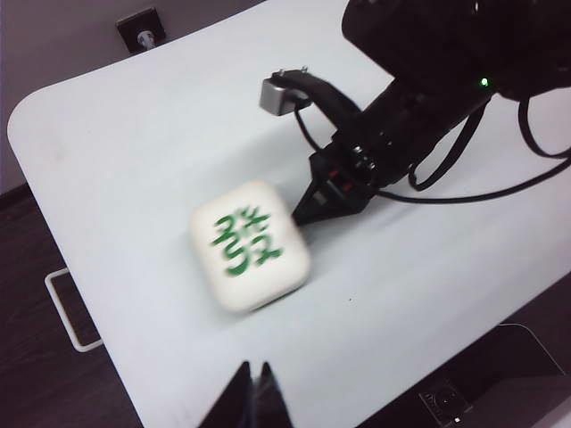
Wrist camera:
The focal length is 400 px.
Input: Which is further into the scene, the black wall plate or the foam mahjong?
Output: The black wall plate
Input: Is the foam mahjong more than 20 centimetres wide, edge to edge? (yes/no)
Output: No
